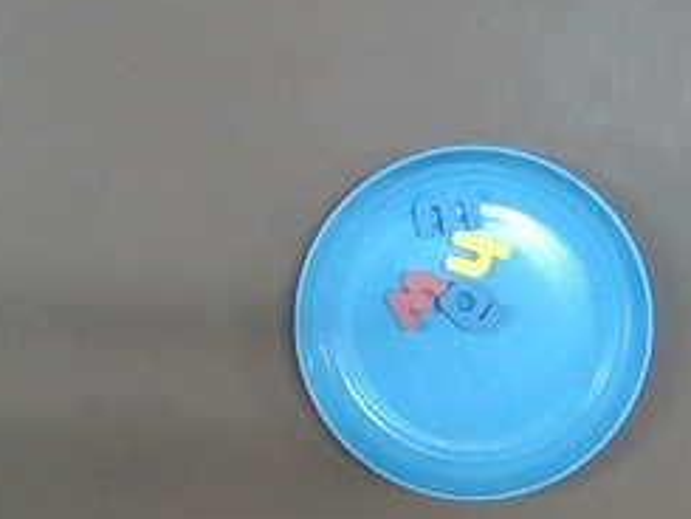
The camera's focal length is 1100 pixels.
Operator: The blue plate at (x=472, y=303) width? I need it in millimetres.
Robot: Looks like 196 mm.
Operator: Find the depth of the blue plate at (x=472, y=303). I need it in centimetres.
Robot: It's roughly 61.8 cm from the lens.
